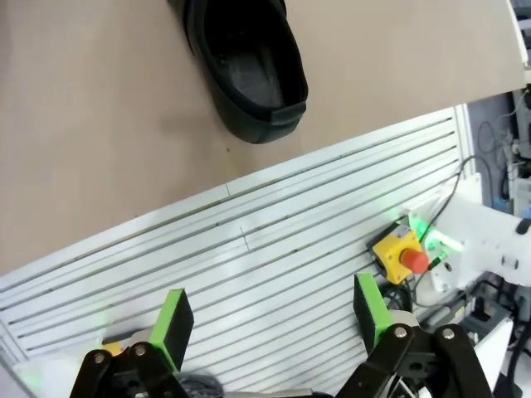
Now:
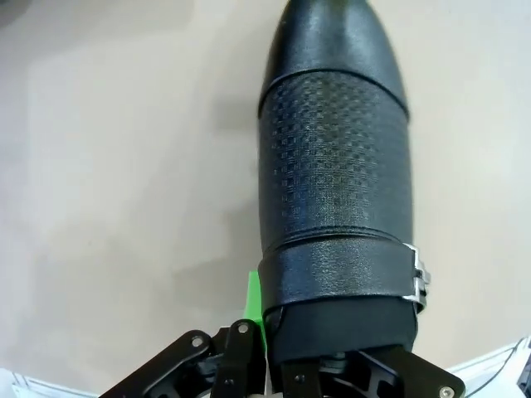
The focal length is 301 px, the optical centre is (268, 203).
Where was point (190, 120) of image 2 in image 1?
out of view
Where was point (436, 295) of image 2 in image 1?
[310, 58]
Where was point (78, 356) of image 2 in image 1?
[51, 202]
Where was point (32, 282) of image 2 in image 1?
[11, 145]
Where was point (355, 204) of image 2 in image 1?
out of view
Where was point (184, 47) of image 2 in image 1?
out of view
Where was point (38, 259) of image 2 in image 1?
[16, 121]
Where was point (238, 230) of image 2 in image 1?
[150, 38]
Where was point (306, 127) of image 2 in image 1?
out of view
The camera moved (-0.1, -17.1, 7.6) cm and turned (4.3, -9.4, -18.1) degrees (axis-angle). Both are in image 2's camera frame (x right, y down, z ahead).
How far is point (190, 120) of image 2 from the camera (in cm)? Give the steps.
Match in image 1: out of view, so can't triangulate
Depth by eye ≈ 16.4 cm
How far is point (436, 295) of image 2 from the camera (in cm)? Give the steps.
Match in image 1: (310, 58)
Lens distortion: too large to triangulate
Depth by eye ≈ 20.1 cm
